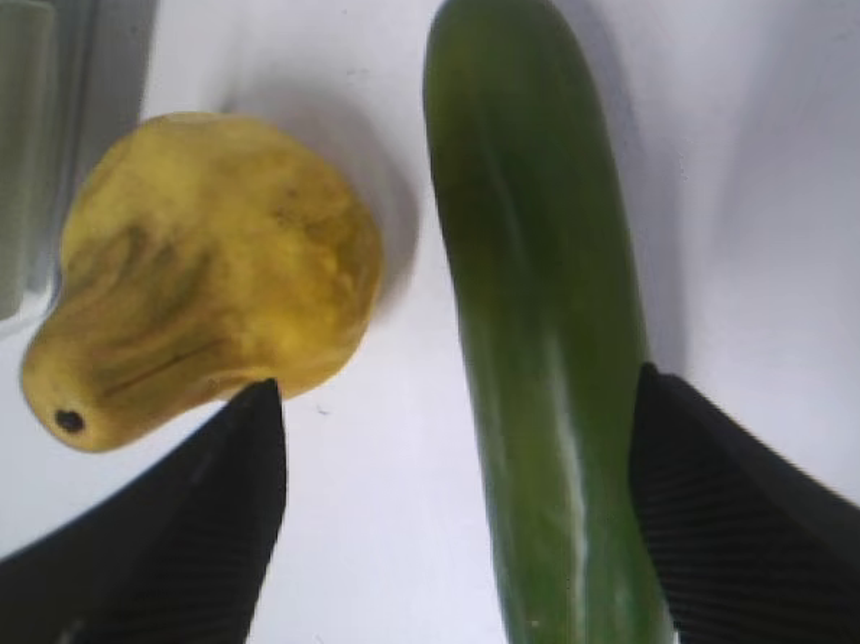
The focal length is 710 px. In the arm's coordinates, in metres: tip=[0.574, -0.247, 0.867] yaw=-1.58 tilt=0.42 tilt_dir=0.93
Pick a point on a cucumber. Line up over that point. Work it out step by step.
Cucumber: pixel (535, 314)
Spot straight below the gripper: (505, 366)
Offset right in the image ≈ 0.006 m
Offset up in the image ≈ 0.012 m
Image right, in the arm's axes = (cos(yaw), sin(yaw)) = (cos(-1.58), sin(-1.58)) = (-0.009, -1.000)
Image up, in the arm's axes = (-sin(yaw), cos(yaw)) = (1.000, -0.009)
Move = offset right * image right + offset up * image up = 0.006 * (-0.009, -1.000) + 0.012 * (1.000, -0.009) = (0.012, -0.006) m
New position = tip + move = (0.574, -0.247) + (0.012, -0.006) = (0.586, -0.253) m
Length of the move = sqrt(0.012^2 + (-0.006)^2) = 0.013 m
Lined up before moving (within 0.02 m)? 0.013 < 0.02, so yes
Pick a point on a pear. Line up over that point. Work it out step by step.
Pear: pixel (218, 283)
Spot straight below the gripper: (505, 366)
Offset right in the image ≈ -0.056 m
Offset up in the image ≈ 0.017 m
Image right, in the arm's axes = (cos(yaw), sin(yaw)) = (cos(-1.58), sin(-1.58)) = (-0.009, -1.000)
Image up, in the arm's axes = (-sin(yaw), cos(yaw)) = (1.000, -0.009)
Move = offset right * image right + offset up * image up = -0.056 * (-0.009, -1.000) + 0.017 * (1.000, -0.009) = (0.018, 0.056) m
New position = tip + move = (0.574, -0.247) + (0.018, 0.056) = (0.592, -0.191) m
Length of the move = sqrt(0.018^2 + 0.056^2) = 0.059 m
Lined up before moving (within 0.02 m)? 0.059 >= 0.02, so no
